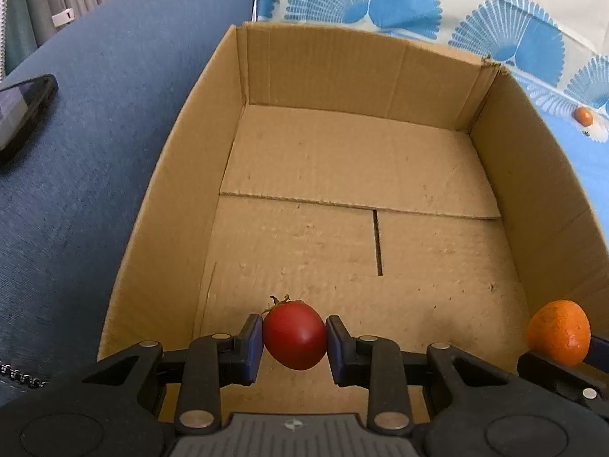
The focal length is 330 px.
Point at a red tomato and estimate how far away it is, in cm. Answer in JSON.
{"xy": [294, 331], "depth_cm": 13.8}
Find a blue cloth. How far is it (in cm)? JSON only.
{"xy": [39, 235], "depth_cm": 13.8}
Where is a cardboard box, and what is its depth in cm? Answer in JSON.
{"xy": [383, 181], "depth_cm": 30.0}
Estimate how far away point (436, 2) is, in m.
0.42
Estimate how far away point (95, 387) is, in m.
0.06
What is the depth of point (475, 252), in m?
0.26
